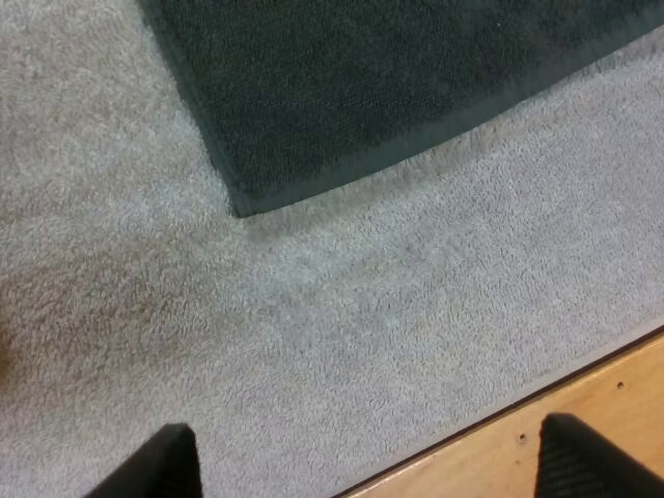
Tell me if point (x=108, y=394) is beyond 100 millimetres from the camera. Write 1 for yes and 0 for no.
1
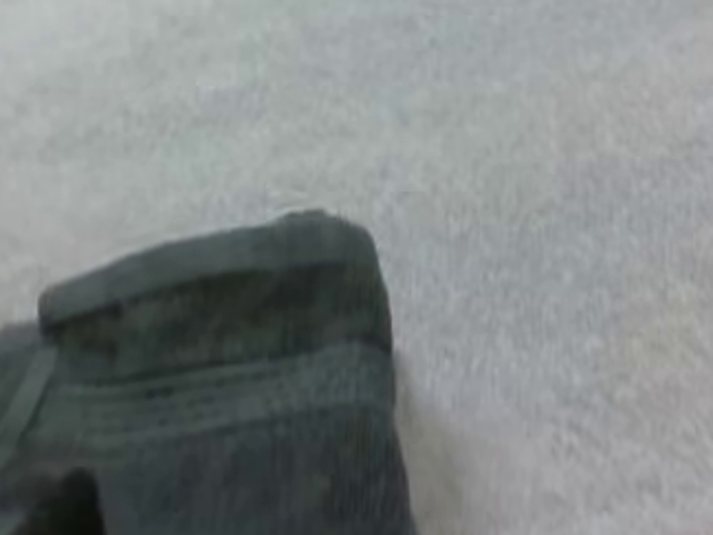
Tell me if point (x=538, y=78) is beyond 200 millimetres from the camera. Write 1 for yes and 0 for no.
1
